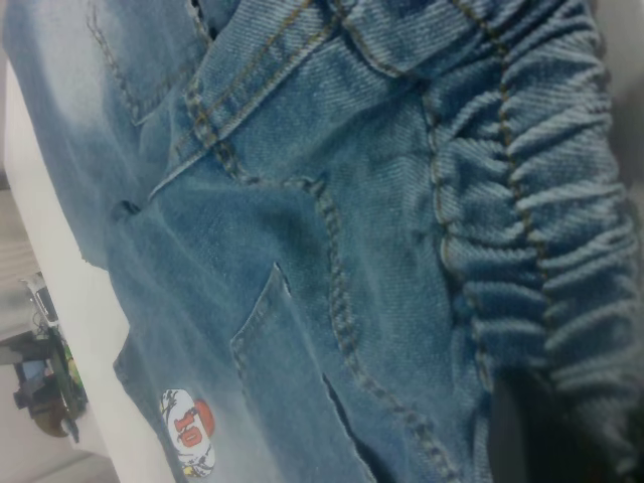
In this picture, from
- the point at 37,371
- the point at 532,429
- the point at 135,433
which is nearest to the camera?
the point at 532,429

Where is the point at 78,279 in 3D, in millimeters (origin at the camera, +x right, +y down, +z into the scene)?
(-268, 36, 694)

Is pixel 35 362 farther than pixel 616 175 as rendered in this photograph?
Yes

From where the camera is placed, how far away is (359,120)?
175 millimetres

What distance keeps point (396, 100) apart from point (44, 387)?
2.538m

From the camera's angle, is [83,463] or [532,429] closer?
[532,429]

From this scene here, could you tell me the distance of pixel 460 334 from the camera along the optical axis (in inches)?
6.52

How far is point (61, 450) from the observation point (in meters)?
2.860

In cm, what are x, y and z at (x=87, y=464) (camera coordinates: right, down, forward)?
(-107.1, 101.4, 288.3)

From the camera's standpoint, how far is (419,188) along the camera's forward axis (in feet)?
0.548

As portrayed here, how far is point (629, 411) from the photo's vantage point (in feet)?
0.355

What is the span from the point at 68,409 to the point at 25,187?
5.784 feet

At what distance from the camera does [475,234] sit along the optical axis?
15.3 centimetres

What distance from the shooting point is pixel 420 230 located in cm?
17.0

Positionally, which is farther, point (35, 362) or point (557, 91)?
point (35, 362)

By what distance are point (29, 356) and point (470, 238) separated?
2457 millimetres

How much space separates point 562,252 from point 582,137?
0.025 meters

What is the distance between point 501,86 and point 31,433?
10.214ft

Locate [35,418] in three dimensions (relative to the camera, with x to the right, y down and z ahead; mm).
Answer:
(-1149, 700, 2528)

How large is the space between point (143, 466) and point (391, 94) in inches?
25.17

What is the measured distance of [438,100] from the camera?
15.5 centimetres

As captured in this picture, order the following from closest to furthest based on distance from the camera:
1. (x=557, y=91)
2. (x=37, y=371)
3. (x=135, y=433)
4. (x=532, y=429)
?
(x=532, y=429), (x=557, y=91), (x=135, y=433), (x=37, y=371)

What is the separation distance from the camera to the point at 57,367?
2163mm
